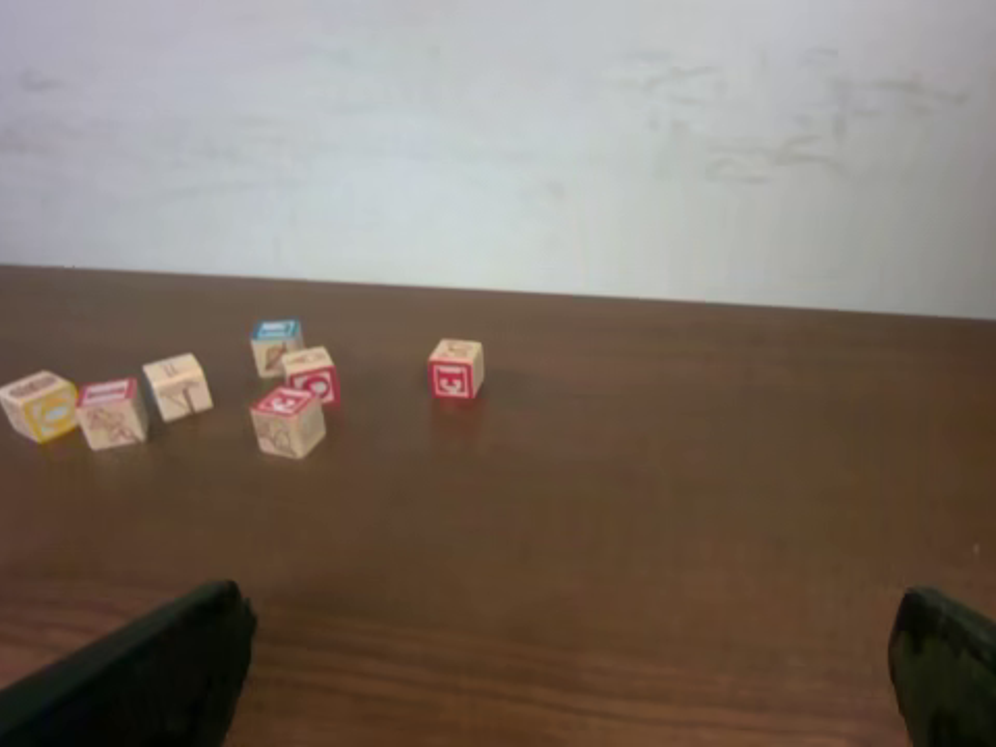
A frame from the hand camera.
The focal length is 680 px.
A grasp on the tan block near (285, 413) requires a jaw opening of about forty-one millimetres.
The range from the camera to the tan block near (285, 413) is four hundred three millimetres.
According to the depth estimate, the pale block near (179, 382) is four hundred twenty-eight millimetres from the camera.
